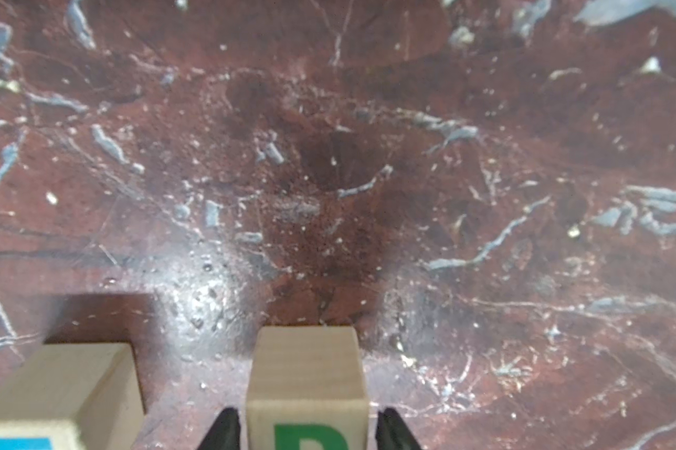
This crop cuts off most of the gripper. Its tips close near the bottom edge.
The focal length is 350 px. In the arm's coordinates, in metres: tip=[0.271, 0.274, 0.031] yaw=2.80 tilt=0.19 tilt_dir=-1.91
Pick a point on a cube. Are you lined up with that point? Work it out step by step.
Cube: at (306, 402)
Spot straight below the gripper: (309, 426)
Offset right in the image ≈ -0.001 m
Offset up in the image ≈ 0.014 m
Image right, in the arm's axes = (cos(yaw), sin(yaw)) = (cos(2.80), sin(2.80)) = (-0.942, 0.335)
Image up, in the arm's axes = (-sin(yaw), cos(yaw)) = (-0.335, -0.942)
Move = offset right · image right + offset up · image up = -0.001 · (-0.942, 0.335) + 0.014 · (-0.335, -0.942) = (-0.004, -0.014) m
New position = tip + move = (0.271, 0.274) + (-0.004, -0.014) = (0.267, 0.260) m
Length of the move = √((-0.004)² + (-0.014)²) = 0.015 m
Lined up (within 0.02 m)? 0.015 < 0.02, so yes
